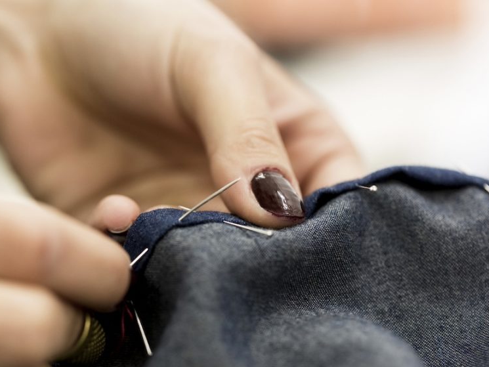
(1) What's the range from the camera to the gold thimble at (87, 342)?
Solution: 20.3 centimetres
